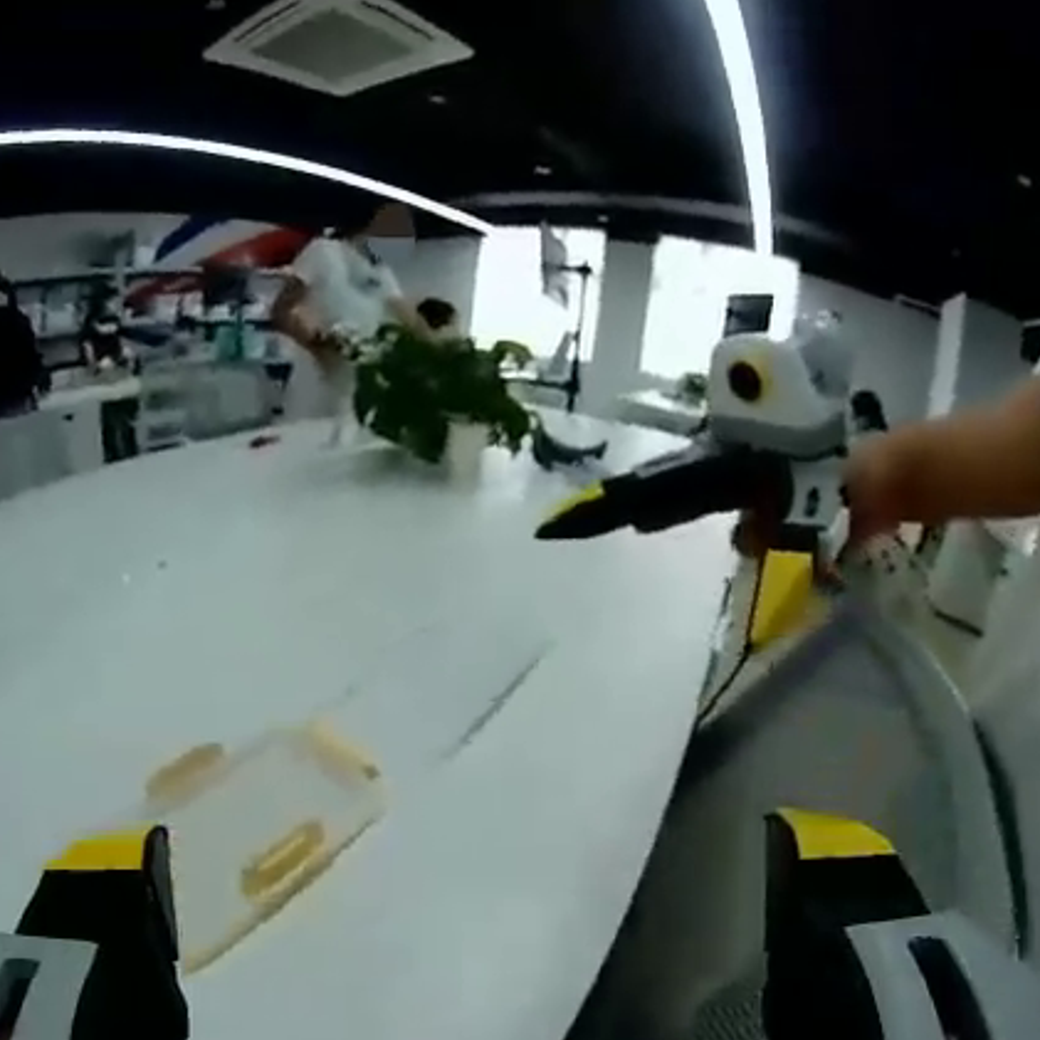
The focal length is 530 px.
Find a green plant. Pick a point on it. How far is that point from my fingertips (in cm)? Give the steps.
Where the fingertips would meet: at (459, 787), depth ~ 12.4 cm
Green plant: at (421, 386), depth ~ 85.8 cm
Forward = object depth - fingertip depth = 85.8 - 12.4 = 73.4 cm
Right of the fingertips ~ -8.2 cm
Down from the fingertips ~ -39.3 cm
Total distance = sqrt(forward**2 + right**2 + down**2) = sqrt(73.4**2 + (-8.2)**2 + (-39.3)**2) = 83.7 cm
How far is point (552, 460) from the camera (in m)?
1.119
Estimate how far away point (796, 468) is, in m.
0.236
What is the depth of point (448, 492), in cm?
89.2
